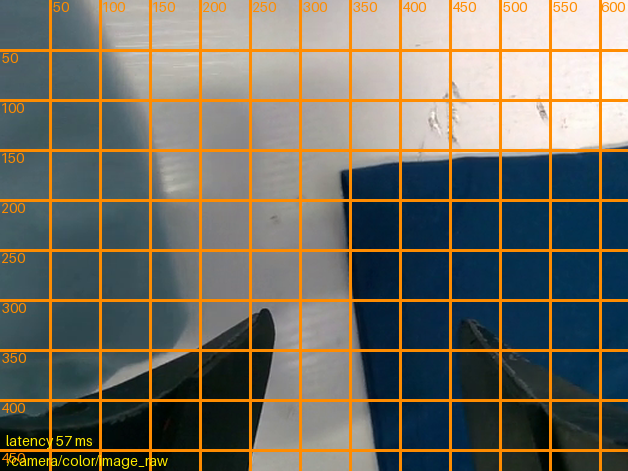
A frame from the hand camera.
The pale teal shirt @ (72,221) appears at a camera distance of 159 millimetres.
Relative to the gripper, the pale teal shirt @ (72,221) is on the left.
